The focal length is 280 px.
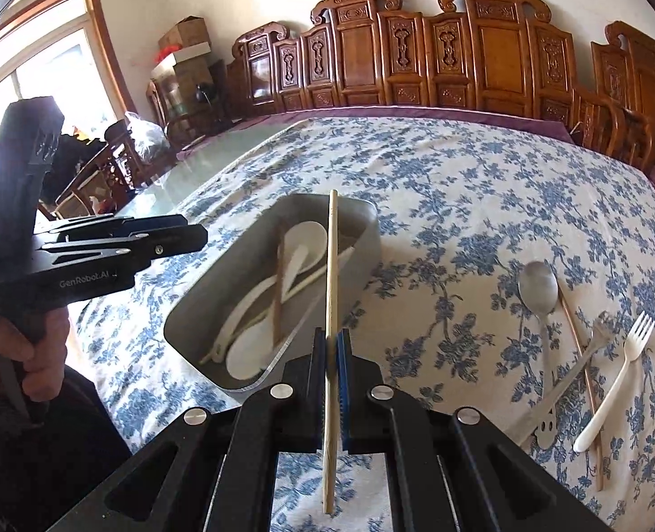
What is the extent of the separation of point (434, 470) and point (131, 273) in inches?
5.66

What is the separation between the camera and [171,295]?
31.2 centimetres

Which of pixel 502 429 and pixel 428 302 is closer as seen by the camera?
pixel 502 429

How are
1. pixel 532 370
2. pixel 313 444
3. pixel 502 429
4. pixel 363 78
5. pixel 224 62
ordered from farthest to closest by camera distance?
1. pixel 224 62
2. pixel 363 78
3. pixel 532 370
4. pixel 502 429
5. pixel 313 444

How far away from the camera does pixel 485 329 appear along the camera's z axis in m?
0.20

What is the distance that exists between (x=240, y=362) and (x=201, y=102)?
1985 mm

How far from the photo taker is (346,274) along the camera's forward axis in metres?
0.21

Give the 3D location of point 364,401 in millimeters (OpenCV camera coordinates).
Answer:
(11, 42, 77)

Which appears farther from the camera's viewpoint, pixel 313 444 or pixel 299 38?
pixel 299 38

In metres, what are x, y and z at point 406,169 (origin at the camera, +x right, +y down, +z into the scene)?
(0.124, -0.152, 0.407)

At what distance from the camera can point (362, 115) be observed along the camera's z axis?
3.544 ft

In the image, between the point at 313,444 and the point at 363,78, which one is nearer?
the point at 313,444

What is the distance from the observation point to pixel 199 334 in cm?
24.0

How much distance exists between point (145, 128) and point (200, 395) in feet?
6.80

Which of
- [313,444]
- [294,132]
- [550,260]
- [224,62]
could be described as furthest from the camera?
[224,62]

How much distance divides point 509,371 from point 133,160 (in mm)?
1624

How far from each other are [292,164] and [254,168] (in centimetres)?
9.9

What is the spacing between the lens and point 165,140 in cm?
150.5

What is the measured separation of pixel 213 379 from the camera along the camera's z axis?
8.55 inches

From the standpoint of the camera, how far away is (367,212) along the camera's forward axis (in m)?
0.27

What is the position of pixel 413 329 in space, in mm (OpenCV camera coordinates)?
(70, 51, 215)

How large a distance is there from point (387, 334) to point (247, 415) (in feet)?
0.55

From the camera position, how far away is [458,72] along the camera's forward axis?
0.89 meters
